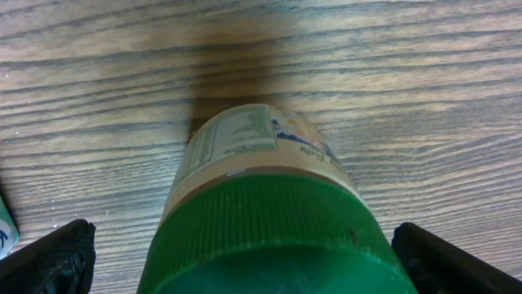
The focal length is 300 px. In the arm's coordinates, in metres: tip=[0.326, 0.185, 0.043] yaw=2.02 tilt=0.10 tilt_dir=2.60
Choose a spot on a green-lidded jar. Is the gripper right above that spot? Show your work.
Green-lidded jar: at (269, 230)
Going straight down, the gripper lands at: (243, 163)
Gap right in the image: about 0.002 m
Gap up in the image: about 0.029 m (as if seen from straight overhead; perspective puts the point's pixel below the landing spot)
Image right, in the arm's axes = (cos(yaw), sin(yaw)) = (cos(2.02), sin(2.02)) = (-0.434, 0.901)
Image up, in the arm's axes = (-sin(yaw), cos(yaw)) = (-0.901, -0.434)
Move = gap right * image right + gap up * image up = 0.002 * (-0.434, 0.901) + 0.029 * (-0.901, -0.434) = (-0.027, -0.011) m
Target = tip + move = (0.326, 0.185) + (-0.027, -0.011) = (0.299, 0.174) m
Length of the move = sqrt((-0.027)^2 + (-0.011)^2) = 0.029 m
Lined up (within 0.02 m)? 0.029 >= 0.02, so no
